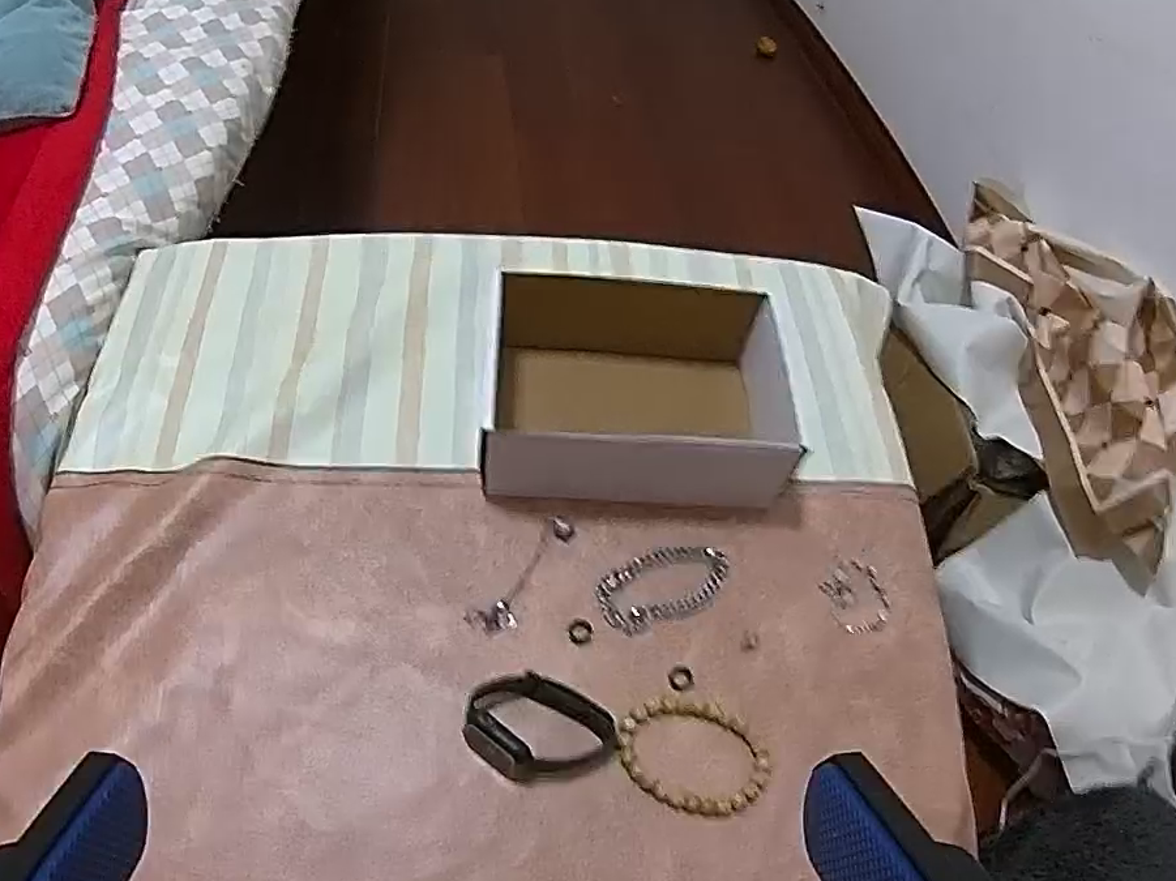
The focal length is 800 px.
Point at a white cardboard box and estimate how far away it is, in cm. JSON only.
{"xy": [620, 389], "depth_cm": 50.2}
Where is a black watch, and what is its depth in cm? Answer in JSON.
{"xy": [490, 736], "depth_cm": 39.7}
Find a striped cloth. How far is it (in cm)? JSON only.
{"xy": [345, 347], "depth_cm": 51.3}
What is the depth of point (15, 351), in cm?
46.8
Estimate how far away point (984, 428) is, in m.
0.784
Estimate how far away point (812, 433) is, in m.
0.492
